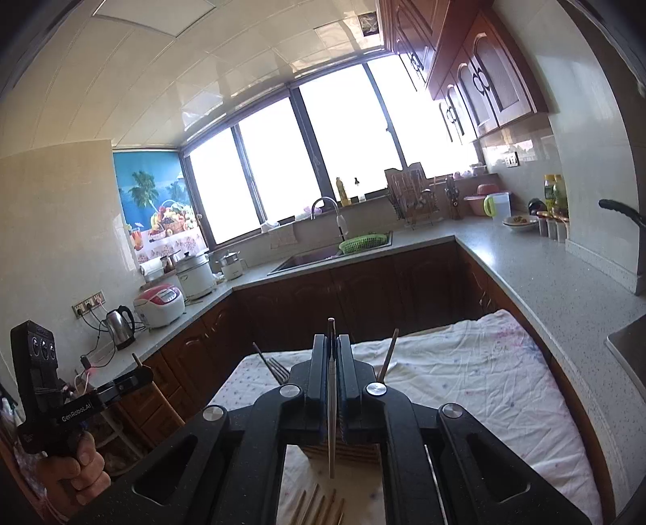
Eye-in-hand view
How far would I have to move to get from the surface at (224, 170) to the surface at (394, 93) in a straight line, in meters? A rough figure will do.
1.71
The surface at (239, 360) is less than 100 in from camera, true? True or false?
True.
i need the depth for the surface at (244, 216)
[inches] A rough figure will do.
88
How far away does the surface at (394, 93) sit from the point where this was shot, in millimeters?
1545
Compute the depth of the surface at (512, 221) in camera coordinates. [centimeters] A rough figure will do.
90
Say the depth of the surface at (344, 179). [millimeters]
1815
